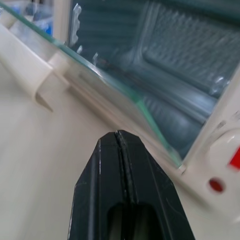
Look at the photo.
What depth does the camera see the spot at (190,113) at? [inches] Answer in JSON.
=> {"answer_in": 14.7}
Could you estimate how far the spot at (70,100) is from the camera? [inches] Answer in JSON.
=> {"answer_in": 13.2}
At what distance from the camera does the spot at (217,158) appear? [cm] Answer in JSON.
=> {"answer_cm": 18.7}
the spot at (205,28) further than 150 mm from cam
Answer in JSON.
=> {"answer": true}
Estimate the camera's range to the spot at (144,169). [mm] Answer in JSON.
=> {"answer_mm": 68}
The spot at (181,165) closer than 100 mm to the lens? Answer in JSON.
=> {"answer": false}
